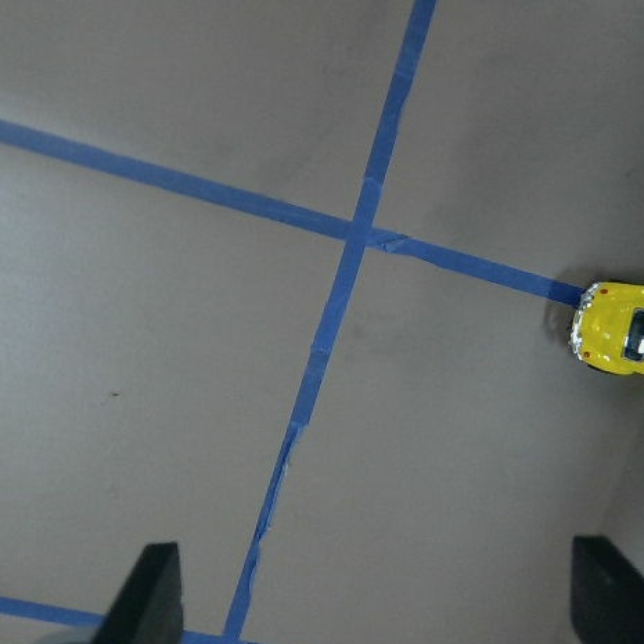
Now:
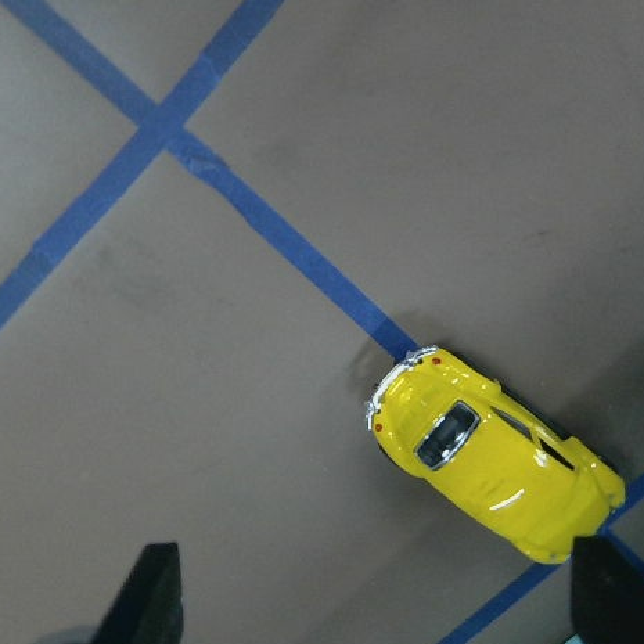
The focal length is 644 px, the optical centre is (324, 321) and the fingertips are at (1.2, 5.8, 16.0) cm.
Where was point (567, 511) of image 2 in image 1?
out of view
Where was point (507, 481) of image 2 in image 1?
out of view
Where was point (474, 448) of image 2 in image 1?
out of view
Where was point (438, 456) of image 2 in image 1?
[638, 352]
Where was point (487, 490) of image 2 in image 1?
out of view
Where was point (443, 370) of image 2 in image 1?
[611, 295]
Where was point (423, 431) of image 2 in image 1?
[621, 341]
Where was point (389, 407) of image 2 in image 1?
[588, 337]
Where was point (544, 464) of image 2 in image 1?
out of view
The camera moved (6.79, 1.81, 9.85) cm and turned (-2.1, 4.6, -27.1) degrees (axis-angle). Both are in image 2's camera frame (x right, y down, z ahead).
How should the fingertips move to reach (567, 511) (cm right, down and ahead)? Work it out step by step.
Same point in image 1: out of view, so can't triangulate
Estimated depth ≈ 23.6 cm
Right of the camera = (x - centre x) * depth / focal length = (567 - 324) * 23.6 / 644 = 8.9 cm
Down from the camera = (y - centre y) * depth / focal length = (511 - 321) * 23.6 / 644 = 7.0 cm
From the fingertips = (right, down, depth) - fingertips = (8.9, 7.0, 23.6) - (1.2, 5.8, 16.0) = (7.7, 1.2, 7.6) cm
Would the fingertips close on that exact spot? no
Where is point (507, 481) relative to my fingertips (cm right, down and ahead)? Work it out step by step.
Same point in image 1: out of view, so can't triangulate
Estimated depth ≈ 22.6 cm
Right of the camera = (x - centre x) * depth / focal length = (507 - 324) * 22.6 / 644 = 6.4 cm
Down from the camera = (y - centre y) * depth / focal length = (481 - 321) * 22.6 / 644 = 5.6 cm
From the fingertips = (right, down, depth) - fingertips = (6.4, 5.6, 22.6) - (1.2, 5.8, 16.0) = (5.2, -0.2, 6.6) cm
Would the fingertips close on that exact spot? no
